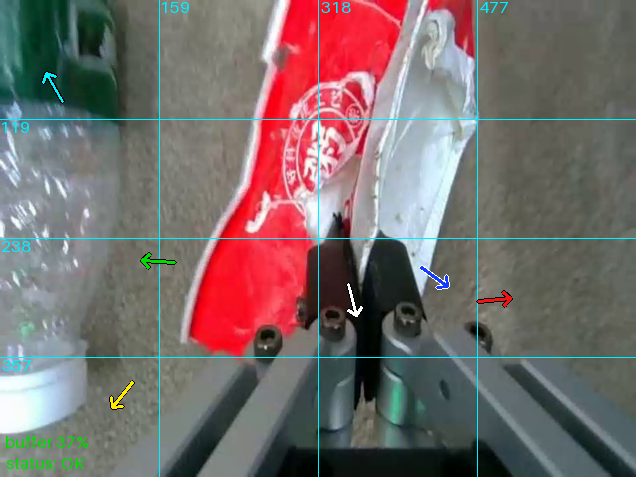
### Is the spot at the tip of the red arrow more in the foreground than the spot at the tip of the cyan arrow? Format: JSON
{"result": false}

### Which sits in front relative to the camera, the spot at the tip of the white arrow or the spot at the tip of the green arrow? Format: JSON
{"result": "spot at the tip of the white arrow"}

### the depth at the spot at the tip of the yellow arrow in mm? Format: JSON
{"result_mm": 166}

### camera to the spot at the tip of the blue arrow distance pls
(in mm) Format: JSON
{"result_mm": 175}

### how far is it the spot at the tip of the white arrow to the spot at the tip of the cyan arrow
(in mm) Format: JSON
{"result_mm": 137}

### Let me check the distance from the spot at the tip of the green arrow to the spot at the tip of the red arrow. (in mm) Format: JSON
{"result_mm": 199}

